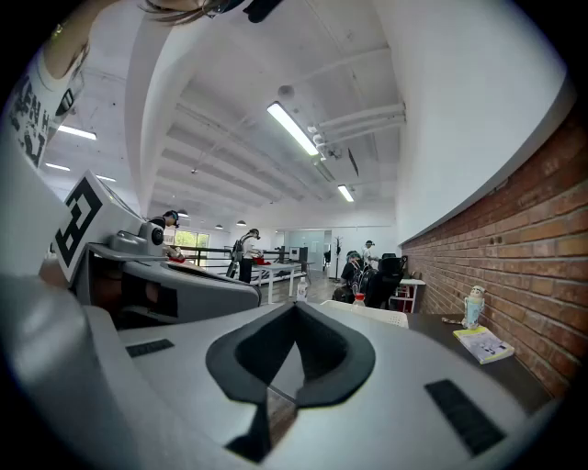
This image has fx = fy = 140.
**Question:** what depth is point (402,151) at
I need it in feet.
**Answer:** 6.0

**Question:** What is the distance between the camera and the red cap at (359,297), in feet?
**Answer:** 1.5

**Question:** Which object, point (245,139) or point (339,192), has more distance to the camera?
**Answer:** point (339,192)

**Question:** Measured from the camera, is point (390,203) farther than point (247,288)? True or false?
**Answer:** true

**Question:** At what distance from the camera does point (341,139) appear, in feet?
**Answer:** 5.8

